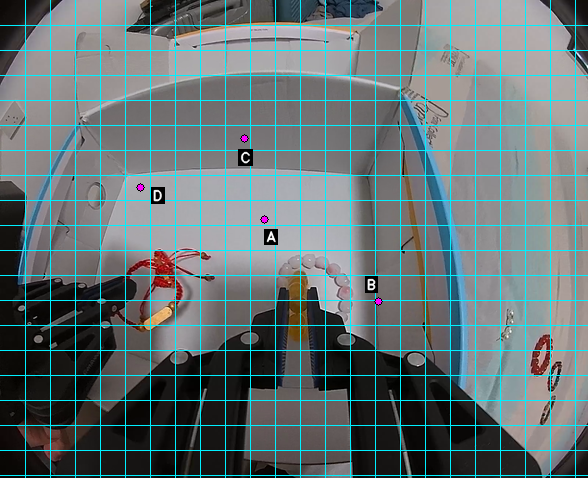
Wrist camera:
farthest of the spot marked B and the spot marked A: spot marked A
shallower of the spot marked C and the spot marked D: spot marked C
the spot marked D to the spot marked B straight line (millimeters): 304
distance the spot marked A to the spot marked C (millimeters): 83
